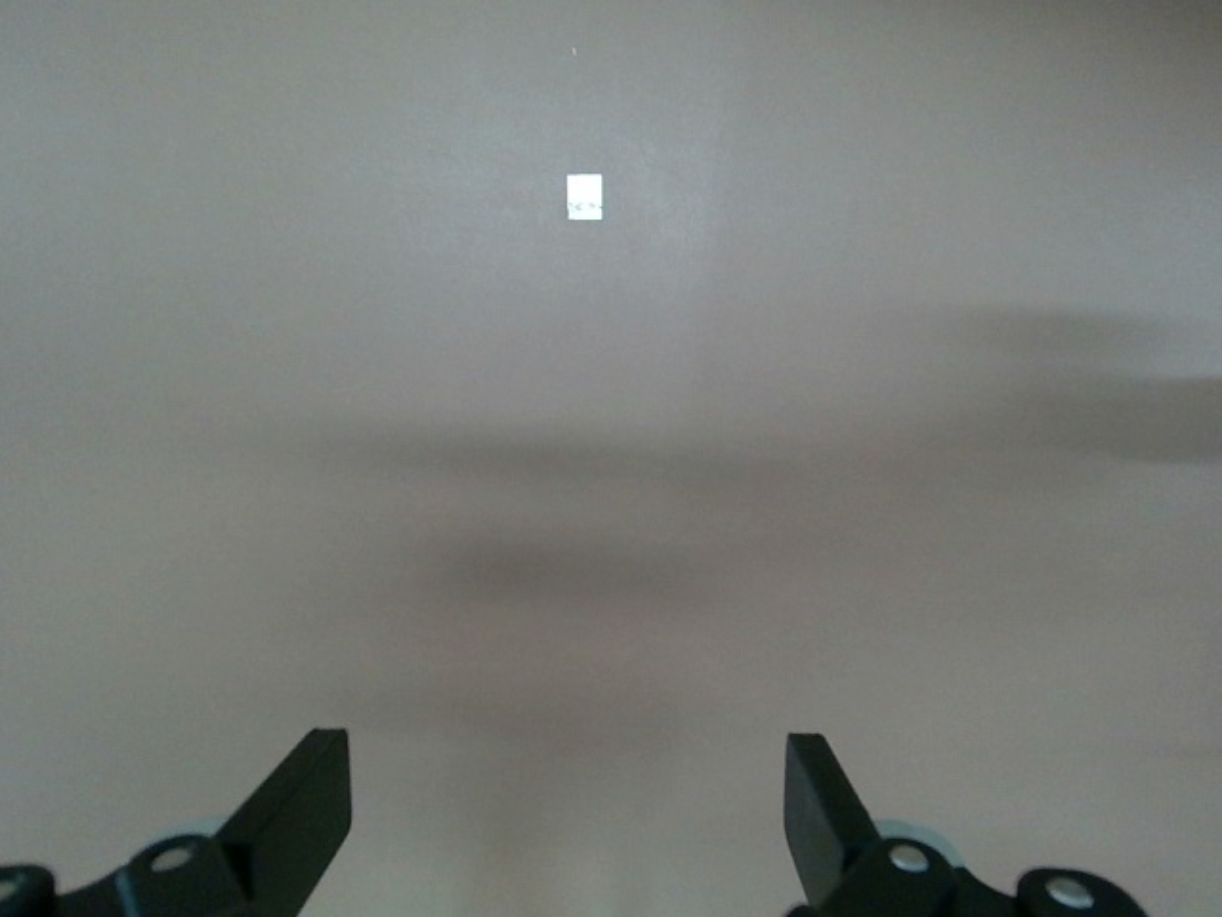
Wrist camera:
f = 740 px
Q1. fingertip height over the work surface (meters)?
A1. about 0.398 m

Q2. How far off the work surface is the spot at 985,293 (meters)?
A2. about 0.000 m

